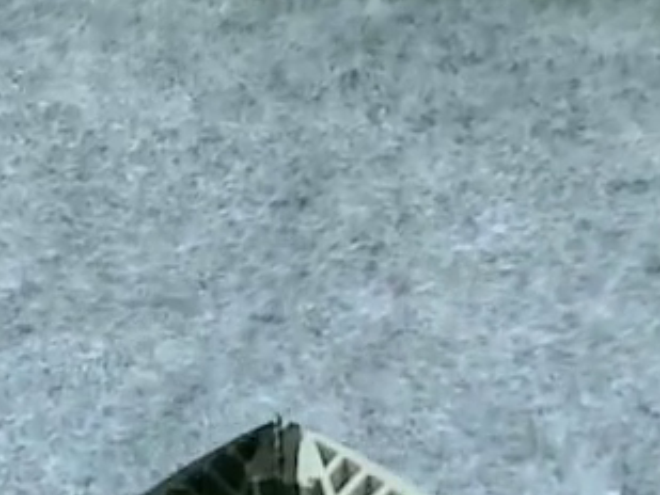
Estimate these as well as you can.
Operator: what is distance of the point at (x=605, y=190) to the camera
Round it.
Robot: 13 cm
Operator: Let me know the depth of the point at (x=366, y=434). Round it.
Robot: 13 cm
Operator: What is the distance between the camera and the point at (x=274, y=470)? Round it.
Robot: 12 cm
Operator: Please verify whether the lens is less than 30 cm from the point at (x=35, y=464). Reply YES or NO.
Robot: YES
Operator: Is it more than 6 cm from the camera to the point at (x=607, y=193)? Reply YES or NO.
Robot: YES
